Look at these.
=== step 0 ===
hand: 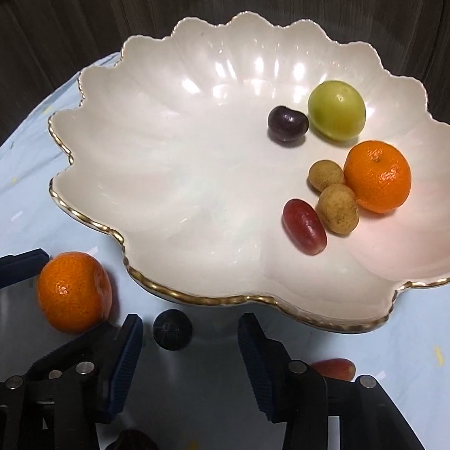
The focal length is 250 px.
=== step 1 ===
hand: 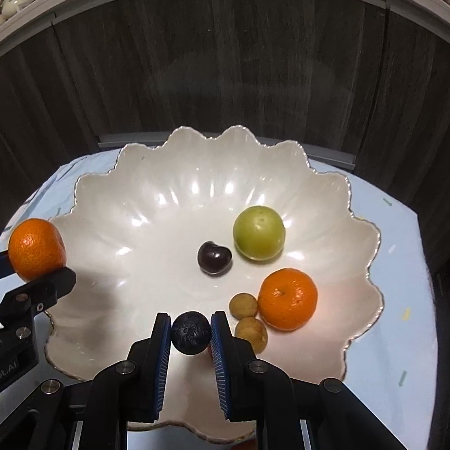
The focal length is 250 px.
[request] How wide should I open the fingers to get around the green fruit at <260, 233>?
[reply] 5 centimeters
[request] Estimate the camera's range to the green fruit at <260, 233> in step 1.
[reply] 20 centimeters
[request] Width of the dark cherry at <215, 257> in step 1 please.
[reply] 3 centimeters
